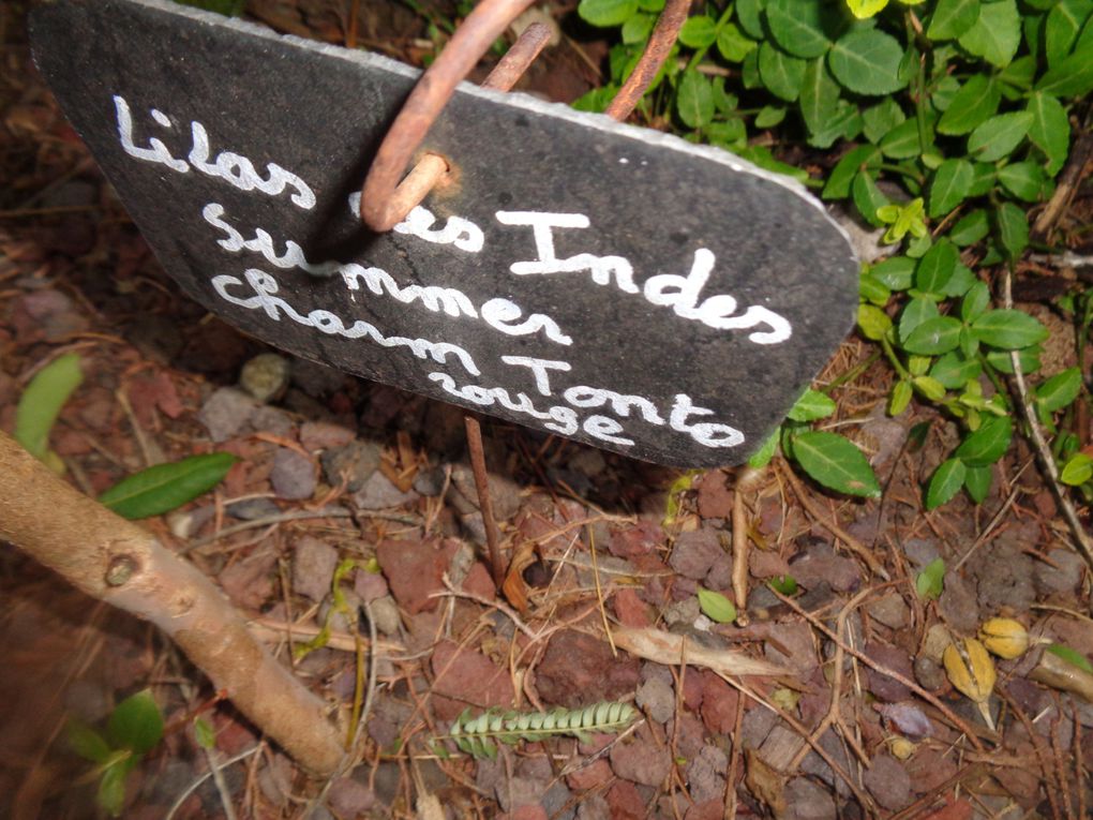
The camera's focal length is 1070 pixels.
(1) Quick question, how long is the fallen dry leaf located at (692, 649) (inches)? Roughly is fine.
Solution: 2
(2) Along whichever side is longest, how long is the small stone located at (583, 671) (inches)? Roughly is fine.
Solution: 1
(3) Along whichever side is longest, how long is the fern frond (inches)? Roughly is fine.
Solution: 2
